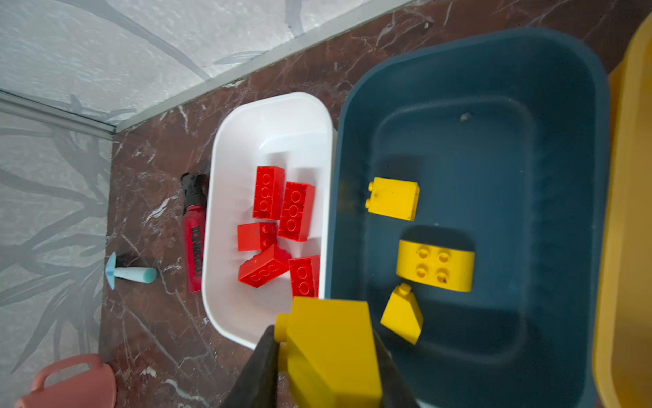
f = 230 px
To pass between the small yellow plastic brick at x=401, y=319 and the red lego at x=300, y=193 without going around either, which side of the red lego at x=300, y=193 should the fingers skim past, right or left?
Right
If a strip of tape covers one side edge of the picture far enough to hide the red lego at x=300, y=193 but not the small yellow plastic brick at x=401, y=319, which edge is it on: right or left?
Left
